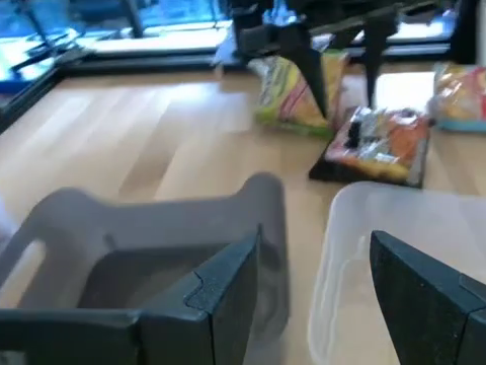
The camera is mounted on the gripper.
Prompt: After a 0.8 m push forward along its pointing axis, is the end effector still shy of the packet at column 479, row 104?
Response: no

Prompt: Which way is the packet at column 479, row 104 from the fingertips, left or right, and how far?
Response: 0.232 m right

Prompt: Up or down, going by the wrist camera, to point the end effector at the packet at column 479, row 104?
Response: up

